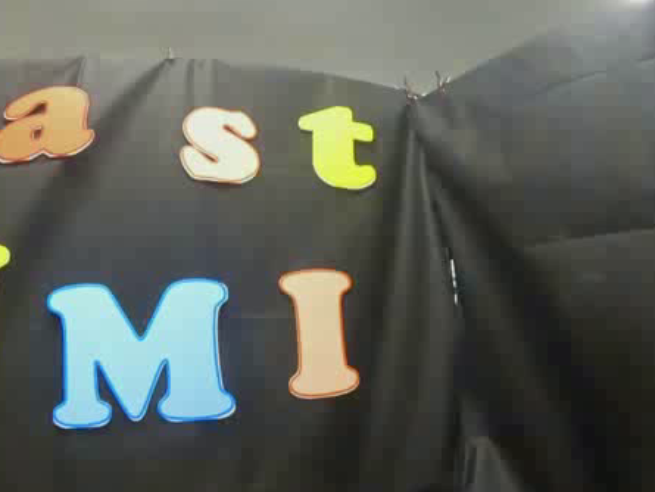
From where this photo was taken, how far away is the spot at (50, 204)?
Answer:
about 87.0 centimetres
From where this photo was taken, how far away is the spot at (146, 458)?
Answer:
about 76.5 centimetres
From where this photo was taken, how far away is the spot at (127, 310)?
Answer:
about 86.3 centimetres
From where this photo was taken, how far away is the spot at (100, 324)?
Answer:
about 81.9 centimetres
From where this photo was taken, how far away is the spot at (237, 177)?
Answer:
about 110.2 centimetres
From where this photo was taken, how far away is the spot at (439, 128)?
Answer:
about 138.0 centimetres
